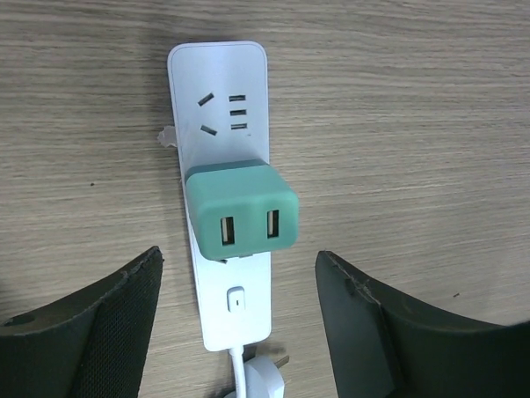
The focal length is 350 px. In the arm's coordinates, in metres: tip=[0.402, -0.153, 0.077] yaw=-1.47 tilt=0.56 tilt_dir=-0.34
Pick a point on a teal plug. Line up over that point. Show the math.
Teal plug: pixel (243, 209)
Where the gripper would land: (215, 206)
Offset right in the picture ≈ -0.001 m
Offset up in the picture ≈ 0.026 m
Picture right, in the arm's axes = (cos(yaw), sin(yaw)) = (cos(-1.47), sin(-1.47)) = (0.101, -0.995)
Picture up, in the arm's axes = (-sin(yaw), cos(yaw)) = (0.995, 0.101)
Move = offset right * picture right + offset up * picture up = -0.001 * (0.101, -0.995) + 0.026 * (0.995, 0.101) = (0.026, 0.004) m
Goal = tip + move = (0.402, -0.153) + (0.026, 0.004) = (0.428, -0.149) m
Distance to move = sqrt(0.026^2 + 0.004^2) = 0.026 m
Lined up before moving (within 0.02 m)? 0.026 >= 0.02, so no
